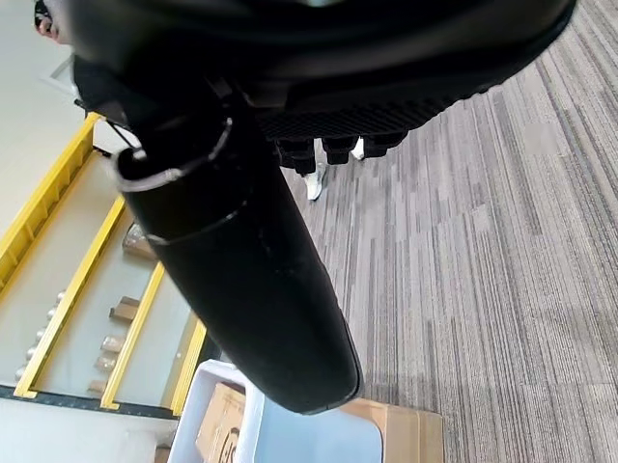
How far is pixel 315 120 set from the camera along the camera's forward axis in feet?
0.223

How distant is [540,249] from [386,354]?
47.1 centimetres

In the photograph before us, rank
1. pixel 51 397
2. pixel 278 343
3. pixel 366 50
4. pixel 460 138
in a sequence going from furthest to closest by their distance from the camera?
pixel 51 397 → pixel 460 138 → pixel 278 343 → pixel 366 50

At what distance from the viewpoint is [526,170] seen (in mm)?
724

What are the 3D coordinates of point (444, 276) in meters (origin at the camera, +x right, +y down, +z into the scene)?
(0.377, 0.098, 0.793)

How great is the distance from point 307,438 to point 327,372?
0.476 metres

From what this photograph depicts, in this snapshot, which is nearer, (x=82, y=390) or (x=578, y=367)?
(x=578, y=367)

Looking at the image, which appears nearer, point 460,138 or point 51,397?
point 460,138

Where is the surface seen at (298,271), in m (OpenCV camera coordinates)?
(-0.002, 0.007, 0.065)

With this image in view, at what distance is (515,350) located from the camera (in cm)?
59.2

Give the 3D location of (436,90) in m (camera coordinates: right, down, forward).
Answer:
(0.025, -0.029, 0.056)

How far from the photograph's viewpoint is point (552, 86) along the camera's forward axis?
2.479 ft

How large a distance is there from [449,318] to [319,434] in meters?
0.443

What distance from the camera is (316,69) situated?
2.02 inches

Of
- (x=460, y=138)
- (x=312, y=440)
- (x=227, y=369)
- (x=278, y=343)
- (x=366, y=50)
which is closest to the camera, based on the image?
(x=366, y=50)

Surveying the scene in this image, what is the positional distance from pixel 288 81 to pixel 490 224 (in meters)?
0.843

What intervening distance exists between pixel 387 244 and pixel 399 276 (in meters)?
0.146

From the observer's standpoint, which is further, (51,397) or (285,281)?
(51,397)

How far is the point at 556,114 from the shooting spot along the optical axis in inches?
28.25

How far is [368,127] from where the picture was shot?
7.3 centimetres

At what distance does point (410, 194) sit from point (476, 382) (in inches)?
24.63

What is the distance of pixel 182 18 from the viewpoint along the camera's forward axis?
42 millimetres

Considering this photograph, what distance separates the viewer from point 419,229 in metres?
0.937
